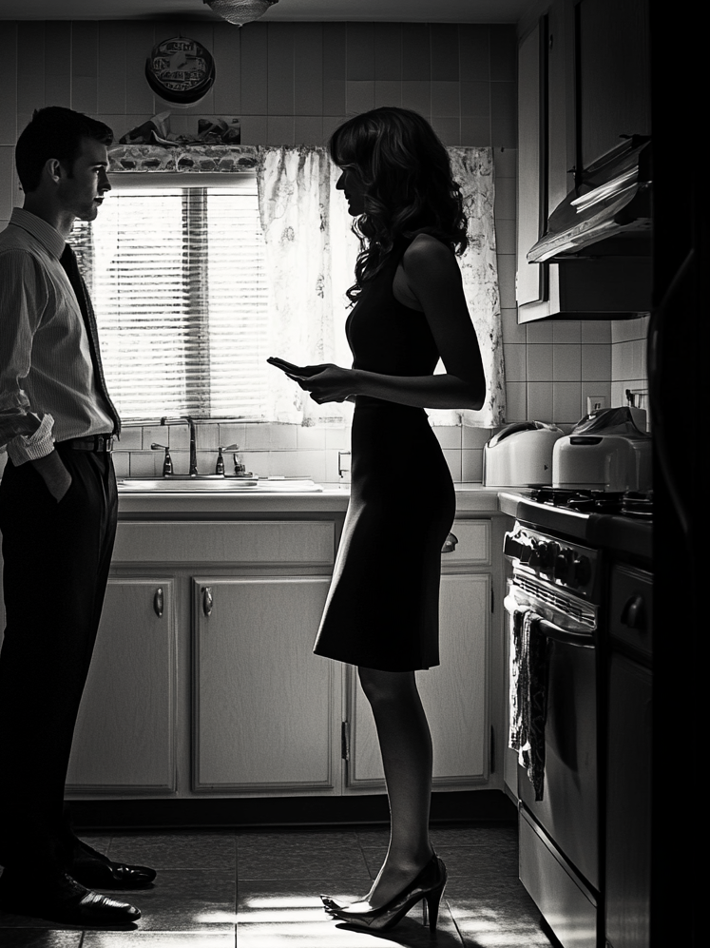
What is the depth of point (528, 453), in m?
3.213
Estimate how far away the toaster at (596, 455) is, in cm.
269.1
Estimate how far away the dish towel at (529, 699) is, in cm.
214.6
